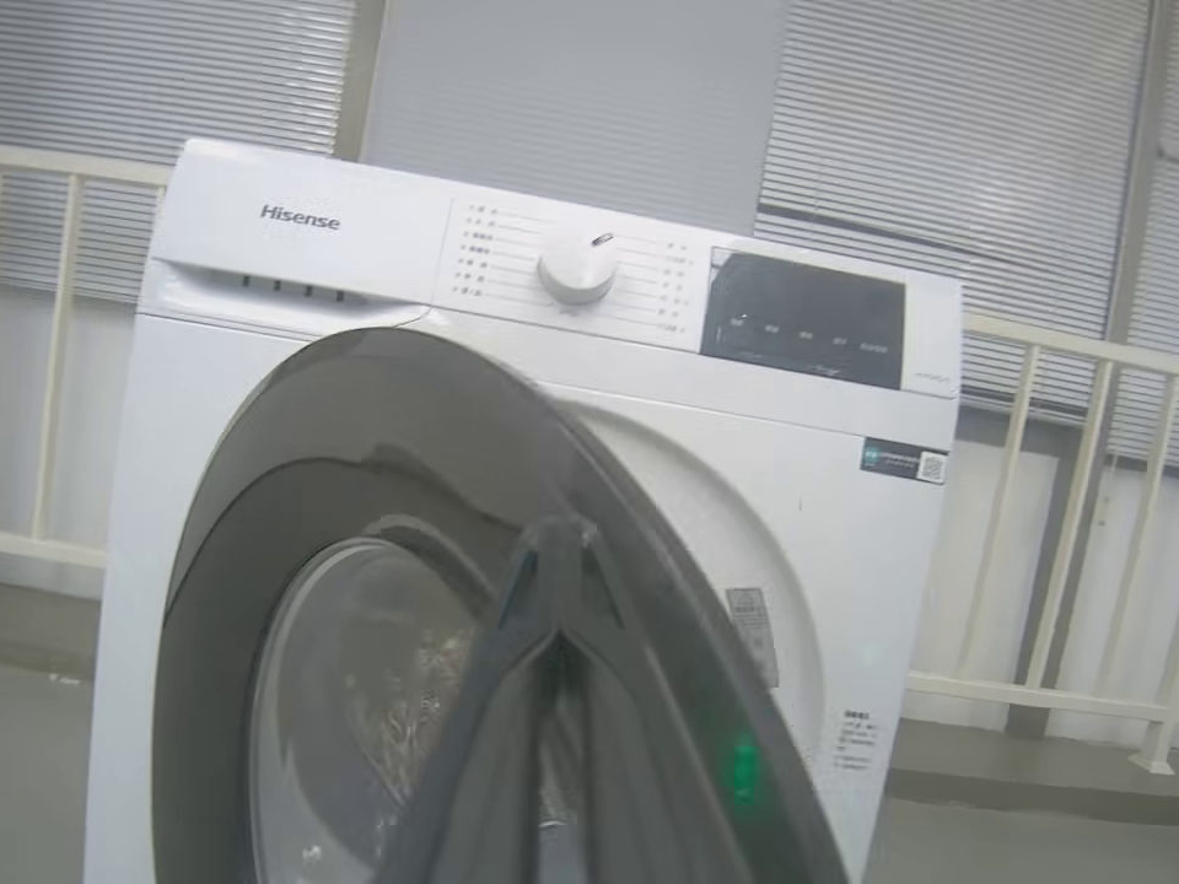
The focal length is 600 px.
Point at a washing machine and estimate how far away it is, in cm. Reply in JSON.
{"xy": [640, 388], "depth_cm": 42.9}
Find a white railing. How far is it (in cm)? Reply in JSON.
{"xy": [1163, 707], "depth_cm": 122.9}
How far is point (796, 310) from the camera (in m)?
0.437
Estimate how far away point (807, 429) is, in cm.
43.5
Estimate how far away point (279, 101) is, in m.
1.048
